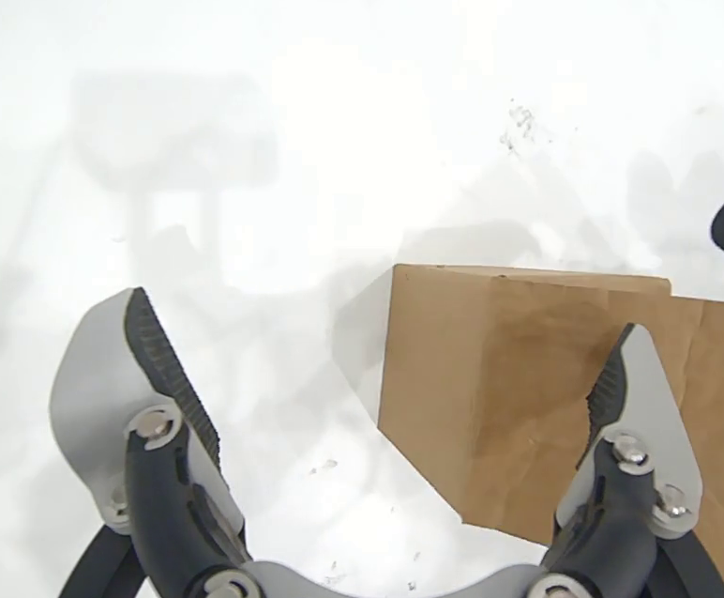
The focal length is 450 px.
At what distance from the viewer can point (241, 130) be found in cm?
18.0

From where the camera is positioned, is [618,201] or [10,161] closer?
[10,161]

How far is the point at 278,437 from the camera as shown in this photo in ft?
0.655

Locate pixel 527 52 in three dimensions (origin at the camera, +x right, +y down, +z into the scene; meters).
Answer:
(0.082, -0.122, 0.218)

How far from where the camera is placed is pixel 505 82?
216mm

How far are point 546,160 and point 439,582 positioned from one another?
23.6 centimetres

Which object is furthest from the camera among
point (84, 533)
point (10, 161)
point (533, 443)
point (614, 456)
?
point (84, 533)

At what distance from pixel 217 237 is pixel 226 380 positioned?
0.192 ft

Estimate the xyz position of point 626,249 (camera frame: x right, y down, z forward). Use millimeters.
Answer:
(157, -30, 256)

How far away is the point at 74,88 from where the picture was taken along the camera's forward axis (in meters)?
0.160

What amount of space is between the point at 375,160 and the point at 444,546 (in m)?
0.204

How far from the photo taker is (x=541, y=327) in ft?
0.427

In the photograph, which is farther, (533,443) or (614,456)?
(533,443)

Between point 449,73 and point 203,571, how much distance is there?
0.693ft

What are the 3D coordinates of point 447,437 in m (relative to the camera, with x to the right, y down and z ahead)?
(0.030, 0.049, 0.157)

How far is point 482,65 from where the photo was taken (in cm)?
21.1

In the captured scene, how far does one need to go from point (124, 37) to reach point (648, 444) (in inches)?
8.02

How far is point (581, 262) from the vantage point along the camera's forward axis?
24.5 cm

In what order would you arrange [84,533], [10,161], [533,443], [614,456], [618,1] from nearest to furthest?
1. [614,456]
2. [533,443]
3. [10,161]
4. [84,533]
5. [618,1]

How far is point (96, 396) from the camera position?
0.082 m

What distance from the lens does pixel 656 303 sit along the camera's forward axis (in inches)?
4.96

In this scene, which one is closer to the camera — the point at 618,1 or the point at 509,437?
the point at 509,437

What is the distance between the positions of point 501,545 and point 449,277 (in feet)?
0.601
